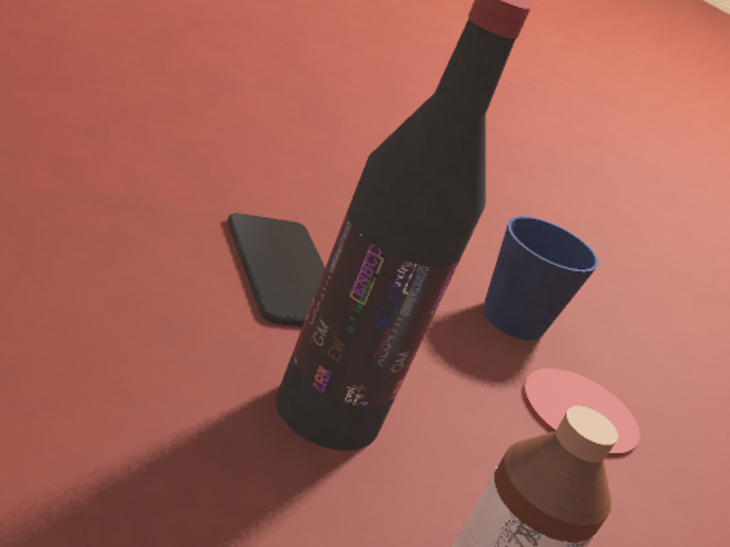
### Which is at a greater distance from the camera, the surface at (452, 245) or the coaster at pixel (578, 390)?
The coaster at pixel (578, 390).

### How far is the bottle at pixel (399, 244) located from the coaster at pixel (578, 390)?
313 mm.

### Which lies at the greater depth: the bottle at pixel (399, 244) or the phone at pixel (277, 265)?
The phone.

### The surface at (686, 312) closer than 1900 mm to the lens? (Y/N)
Y.

